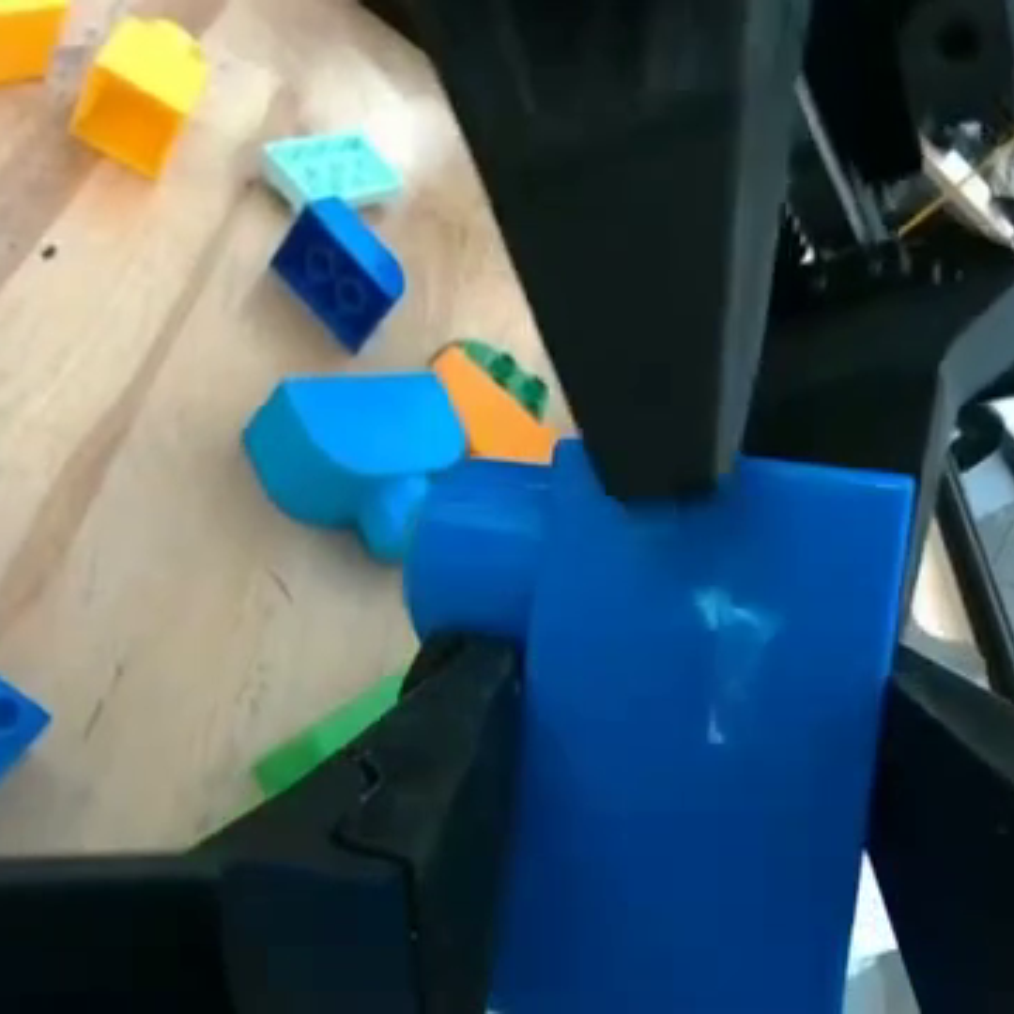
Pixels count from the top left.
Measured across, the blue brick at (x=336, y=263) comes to 4.7 cm.
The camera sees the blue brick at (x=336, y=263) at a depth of 33.2 cm.
